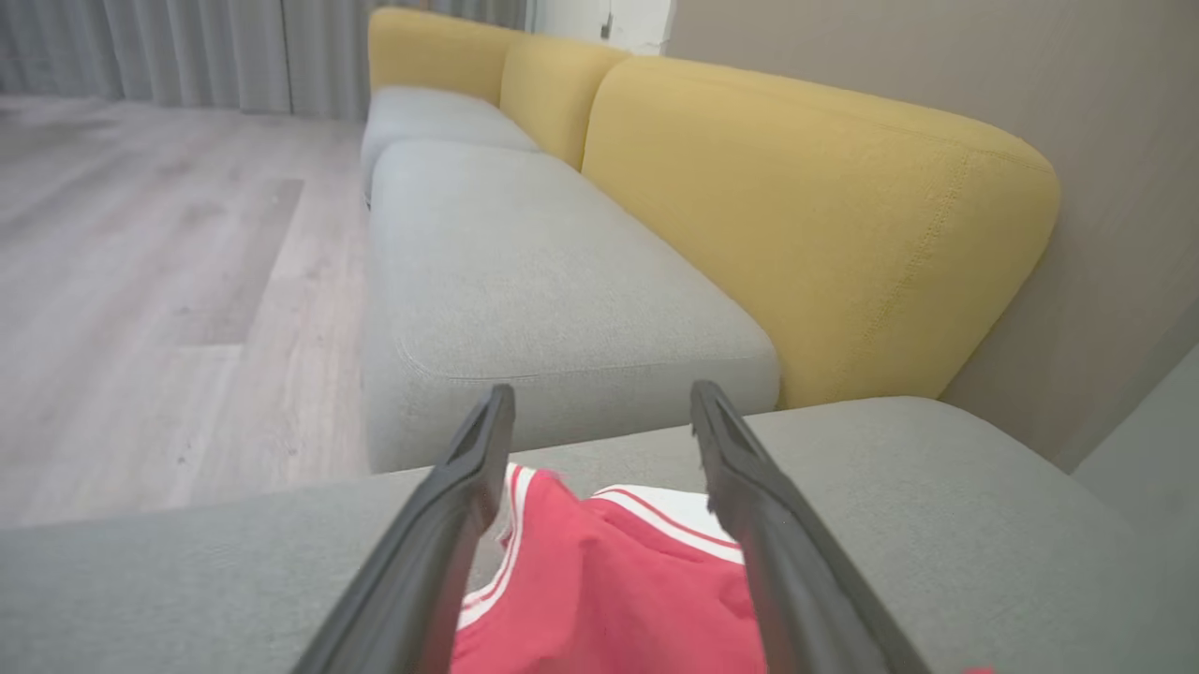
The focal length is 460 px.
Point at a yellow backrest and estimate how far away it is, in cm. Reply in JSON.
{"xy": [855, 207], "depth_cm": 62.3}
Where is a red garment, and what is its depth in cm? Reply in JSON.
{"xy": [614, 595], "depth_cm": 18.5}
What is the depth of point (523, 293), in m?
0.60
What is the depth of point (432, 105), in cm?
181.0
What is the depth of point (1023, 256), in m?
0.62
